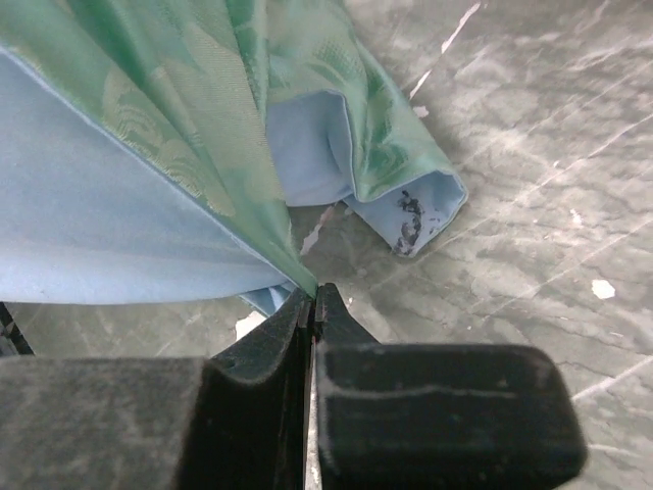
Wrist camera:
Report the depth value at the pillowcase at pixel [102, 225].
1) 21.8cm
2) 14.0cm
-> 2) 14.0cm
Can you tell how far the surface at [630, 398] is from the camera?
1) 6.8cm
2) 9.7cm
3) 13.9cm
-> 3) 13.9cm
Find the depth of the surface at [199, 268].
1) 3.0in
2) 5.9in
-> 2) 5.9in
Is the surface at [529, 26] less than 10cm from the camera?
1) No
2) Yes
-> 1) No
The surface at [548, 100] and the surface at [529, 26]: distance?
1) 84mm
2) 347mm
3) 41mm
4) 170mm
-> 3) 41mm
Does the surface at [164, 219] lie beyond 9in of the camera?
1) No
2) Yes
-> 1) No
